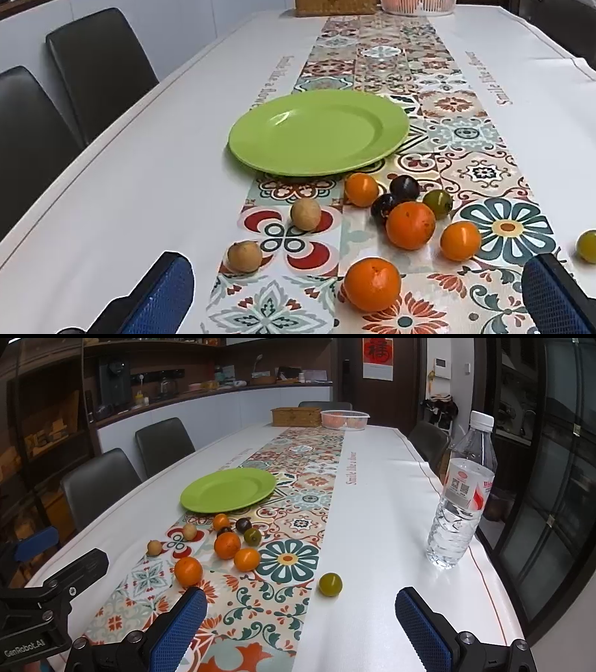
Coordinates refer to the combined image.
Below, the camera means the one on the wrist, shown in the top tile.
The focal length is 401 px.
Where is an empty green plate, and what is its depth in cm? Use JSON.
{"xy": [318, 131], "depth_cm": 51.1}
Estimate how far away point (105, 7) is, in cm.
114.7
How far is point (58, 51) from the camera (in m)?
0.869
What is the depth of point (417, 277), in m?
0.299
